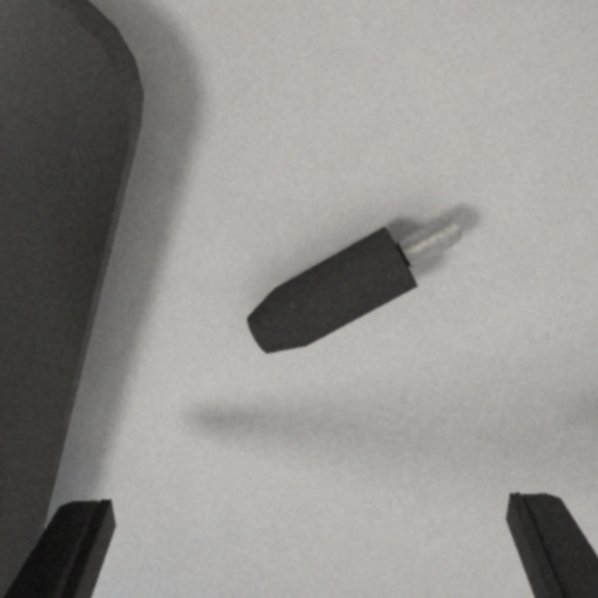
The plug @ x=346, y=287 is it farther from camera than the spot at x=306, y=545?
No
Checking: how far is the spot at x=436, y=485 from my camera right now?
The spot at x=436, y=485 lies at roughly 155 millimetres from the camera.
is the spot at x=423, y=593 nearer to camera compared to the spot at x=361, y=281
No
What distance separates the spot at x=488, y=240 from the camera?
The z-distance from the camera to the spot at x=488, y=240 is 125 millimetres.
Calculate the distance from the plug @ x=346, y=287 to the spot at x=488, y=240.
Straight-line distance, the plug @ x=346, y=287 to the spot at x=488, y=240: 31 millimetres.
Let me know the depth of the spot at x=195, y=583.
The camera is separated from the spot at x=195, y=583 by 166 millimetres.
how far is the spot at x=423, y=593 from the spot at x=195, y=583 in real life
The distance from the spot at x=195, y=583 to the spot at x=423, y=593 is 59 millimetres.
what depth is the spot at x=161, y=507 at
The camera depth at the spot at x=161, y=507 is 153 millimetres.
